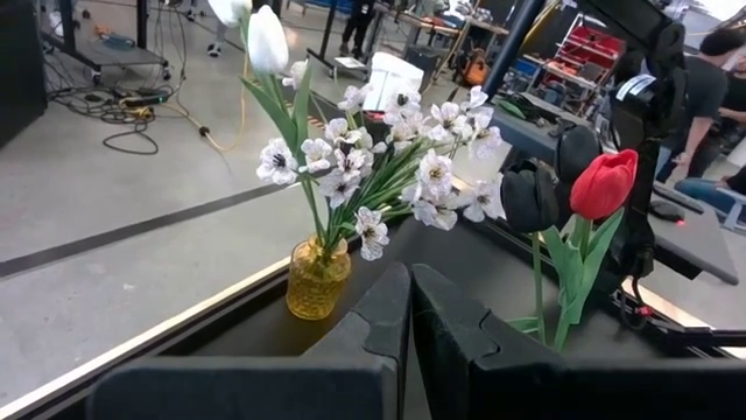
1. If the green stem located at [534, 235] were slid straight up to the top edge of the photo, would it still be in the right half?
yes
2. Scanned at equal distance, which of the yellow vase located at [319, 272] or the dark tulip located at [527, 188] would fill fewer pixels of a time-of-flight sensor's image?
the dark tulip
3. If x runs from the photo's left edge rightward, is the green stem located at [534, 235]'s x minus the yellow vase located at [319, 272]'s x positive?
yes
4. In image coordinates where y increases downward, which object has the smaller y value: the dark tulip located at [527, 188] or the white tulip located at [268, 42]?
the white tulip
